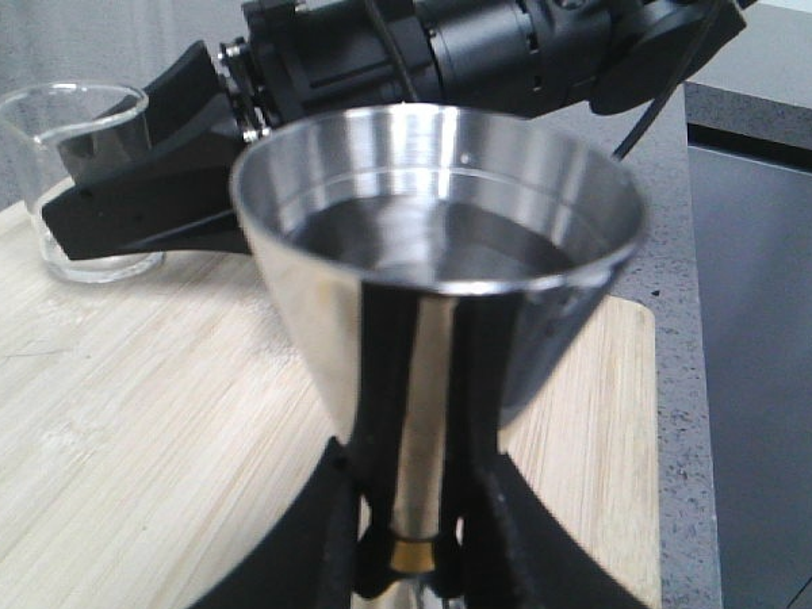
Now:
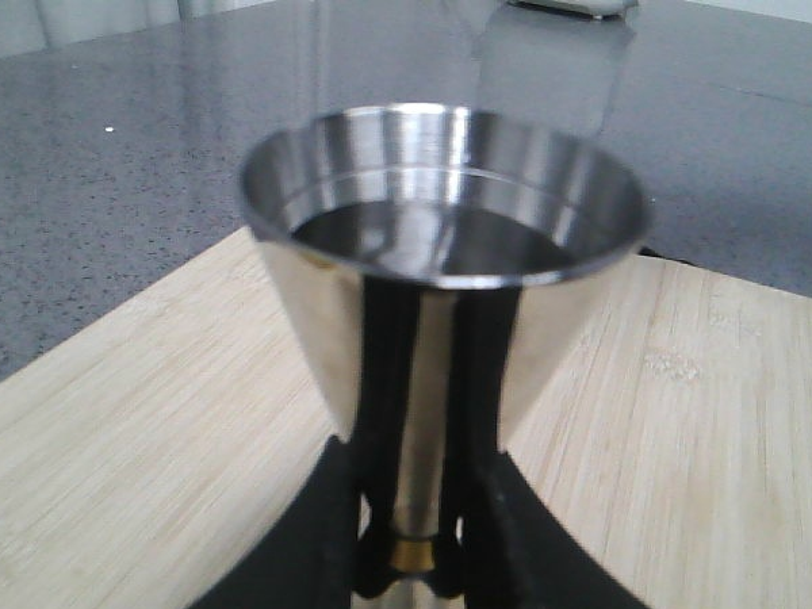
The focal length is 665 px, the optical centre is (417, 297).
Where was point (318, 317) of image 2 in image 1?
moved
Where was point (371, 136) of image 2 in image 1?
moved
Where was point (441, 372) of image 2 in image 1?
moved
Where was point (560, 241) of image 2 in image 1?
moved
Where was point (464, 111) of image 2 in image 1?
moved
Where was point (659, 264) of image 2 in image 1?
hidden
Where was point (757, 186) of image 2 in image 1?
hidden
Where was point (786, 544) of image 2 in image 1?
hidden
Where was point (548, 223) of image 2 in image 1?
moved
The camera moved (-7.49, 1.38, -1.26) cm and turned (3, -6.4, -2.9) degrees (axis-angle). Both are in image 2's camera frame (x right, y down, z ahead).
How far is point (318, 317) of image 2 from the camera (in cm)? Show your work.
Same point in image 1: it moved, so can't triangulate
Depth by eye ≈ 7.3 cm
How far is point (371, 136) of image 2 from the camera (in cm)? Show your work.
Same point in image 1: it moved, so can't triangulate
Depth by eye ≈ 10.7 cm
